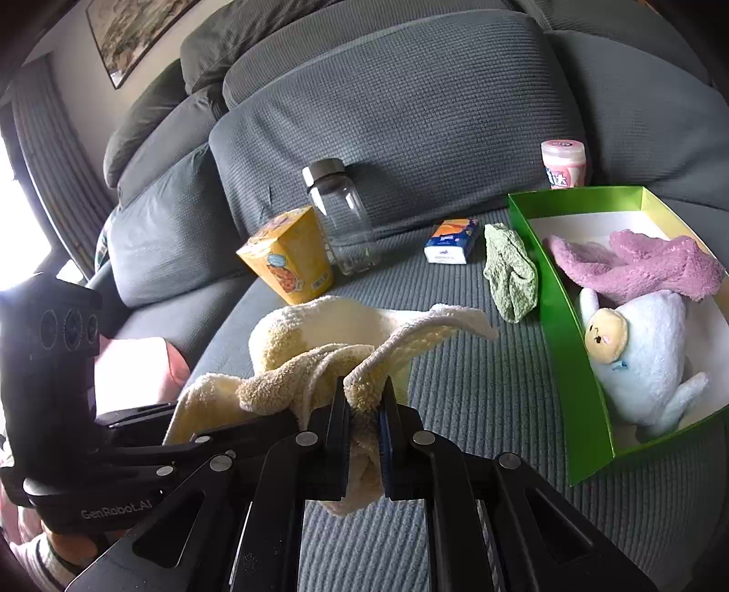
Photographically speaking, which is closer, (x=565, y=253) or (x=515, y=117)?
(x=565, y=253)

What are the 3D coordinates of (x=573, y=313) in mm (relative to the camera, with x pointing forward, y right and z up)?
(134, 127, -2)

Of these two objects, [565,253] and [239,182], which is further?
[239,182]

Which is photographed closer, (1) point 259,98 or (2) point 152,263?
(1) point 259,98

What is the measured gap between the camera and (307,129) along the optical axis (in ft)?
1.268

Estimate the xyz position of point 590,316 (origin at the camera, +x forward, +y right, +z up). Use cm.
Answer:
(12.4, 13.3, -0.3)

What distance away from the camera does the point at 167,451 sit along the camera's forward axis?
8.1 cm

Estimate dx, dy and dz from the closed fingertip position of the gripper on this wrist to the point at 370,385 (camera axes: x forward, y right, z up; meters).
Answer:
(-0.023, 0.002, 0.008)

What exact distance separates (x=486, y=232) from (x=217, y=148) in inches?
21.38

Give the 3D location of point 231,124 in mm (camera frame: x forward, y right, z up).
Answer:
(421, -257, 369)

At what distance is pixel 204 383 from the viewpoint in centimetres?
12.8

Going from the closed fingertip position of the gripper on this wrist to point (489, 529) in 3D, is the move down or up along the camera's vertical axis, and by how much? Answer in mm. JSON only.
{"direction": "down", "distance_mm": 24}

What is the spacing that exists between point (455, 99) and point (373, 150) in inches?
5.85

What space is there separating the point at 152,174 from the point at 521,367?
104.6cm

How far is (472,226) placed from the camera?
330 mm

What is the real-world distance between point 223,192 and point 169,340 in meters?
0.337

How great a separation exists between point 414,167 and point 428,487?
40.1cm

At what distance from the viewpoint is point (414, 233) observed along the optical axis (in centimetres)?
43.2

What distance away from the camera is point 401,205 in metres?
0.415

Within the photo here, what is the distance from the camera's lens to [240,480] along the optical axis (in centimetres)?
6.6

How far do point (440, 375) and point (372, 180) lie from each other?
0.308 metres

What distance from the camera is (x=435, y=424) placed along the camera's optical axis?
201 mm

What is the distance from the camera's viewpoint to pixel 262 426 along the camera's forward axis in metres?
0.114

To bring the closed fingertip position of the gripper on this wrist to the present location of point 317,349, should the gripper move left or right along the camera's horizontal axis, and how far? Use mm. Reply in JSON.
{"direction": "left", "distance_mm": 22}

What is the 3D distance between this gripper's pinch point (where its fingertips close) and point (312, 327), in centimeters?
6.8

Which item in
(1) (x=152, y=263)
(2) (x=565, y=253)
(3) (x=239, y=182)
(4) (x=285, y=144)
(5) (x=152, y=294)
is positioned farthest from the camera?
(5) (x=152, y=294)

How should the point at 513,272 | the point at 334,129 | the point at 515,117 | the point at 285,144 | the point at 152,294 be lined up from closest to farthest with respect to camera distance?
the point at 513,272
the point at 515,117
the point at 334,129
the point at 285,144
the point at 152,294
